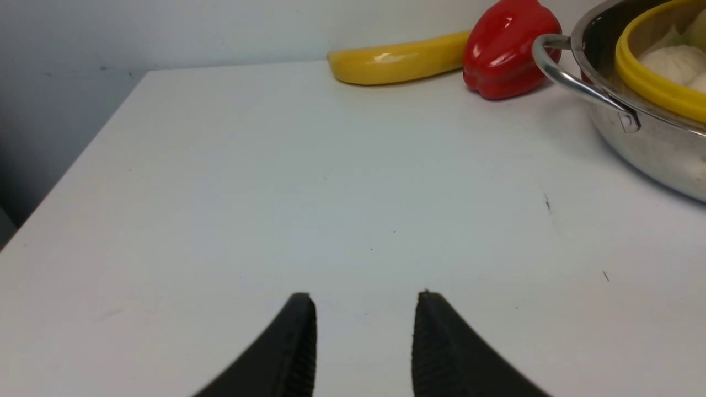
Find the distance between the spot at pixel (139,198) and the camera.
37.4 cm

Find the distance between the spot at pixel (268,235) and the camera.
33.4 cm

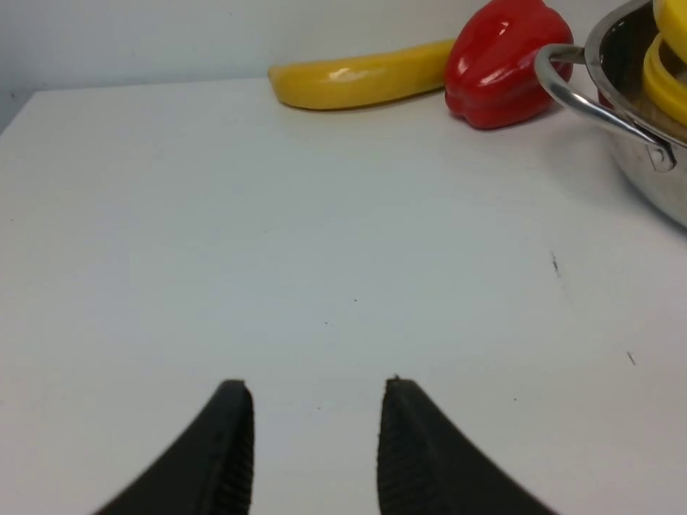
Find the distance between the spot at pixel (35,214) and the camera.
39.5 cm

Find the distance between the spot at pixel (642,431) and the camera.
26.5 cm

